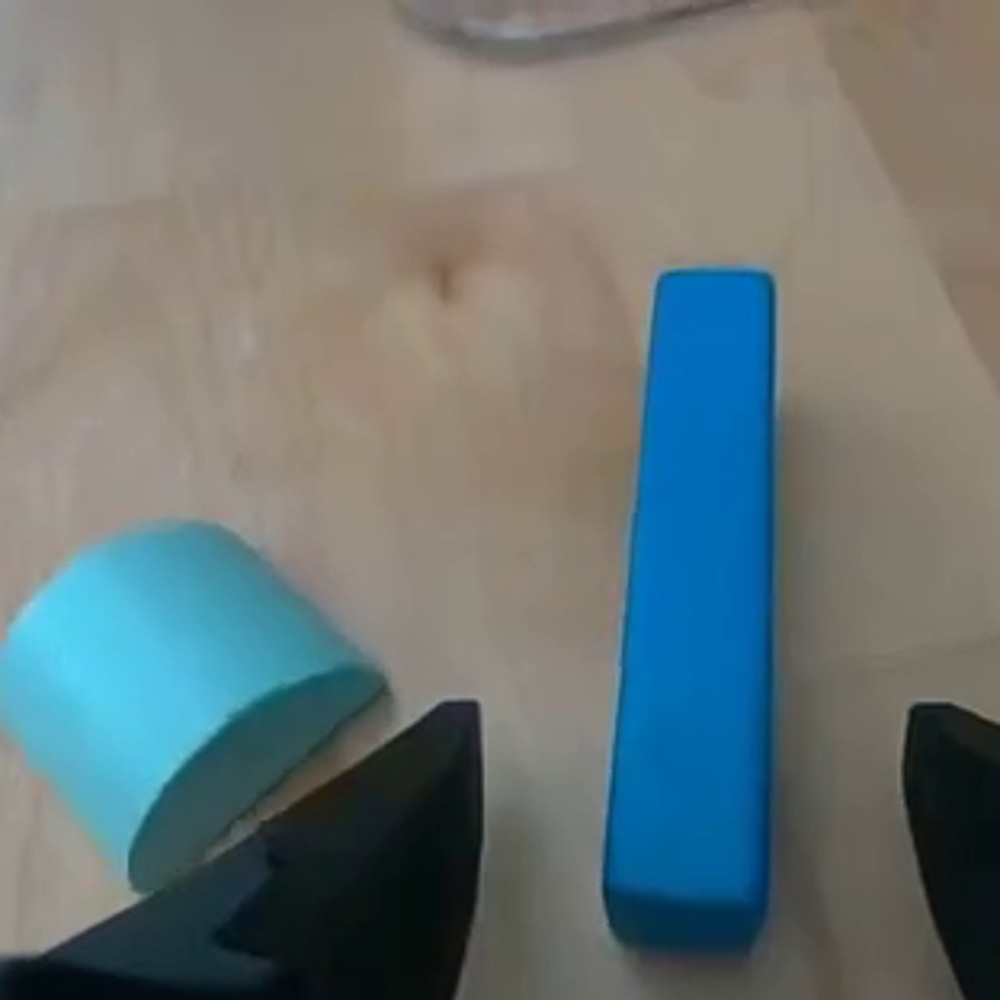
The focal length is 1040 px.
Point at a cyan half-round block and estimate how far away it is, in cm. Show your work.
Position in the image: (174, 693)
Edges: (60, 567), (268, 794)
Size in the image = √((268 - 60)² + (794 - 567)²) = 308 px
True size ≈ 3.4 cm
Depth = focal length × true size / size in the image = 1040 × 3.4 / 308 = 11.5 cm
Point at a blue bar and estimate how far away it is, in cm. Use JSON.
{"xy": [700, 600], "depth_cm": 10.4}
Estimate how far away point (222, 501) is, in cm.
14.2
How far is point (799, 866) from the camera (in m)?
0.11
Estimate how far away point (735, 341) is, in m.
0.12
